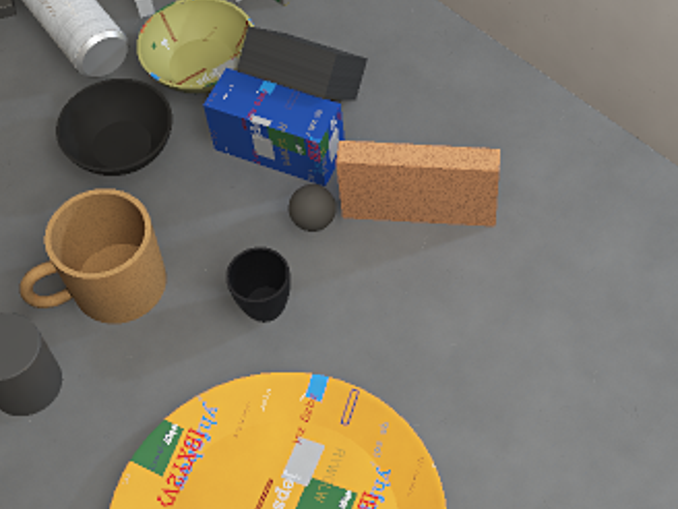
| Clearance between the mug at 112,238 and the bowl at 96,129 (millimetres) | 50 |
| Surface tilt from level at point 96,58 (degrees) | 89 |
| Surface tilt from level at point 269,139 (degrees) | 89 |
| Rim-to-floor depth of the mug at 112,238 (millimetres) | 73 |
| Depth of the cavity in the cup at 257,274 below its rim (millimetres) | 47 |
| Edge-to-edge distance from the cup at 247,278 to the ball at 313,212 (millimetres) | 47 |
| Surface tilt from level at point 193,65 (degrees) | 0 |
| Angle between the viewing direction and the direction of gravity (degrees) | 31 |
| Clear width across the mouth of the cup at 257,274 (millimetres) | 46 |
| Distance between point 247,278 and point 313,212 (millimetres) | 77 |
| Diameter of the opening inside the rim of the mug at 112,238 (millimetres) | 73 |
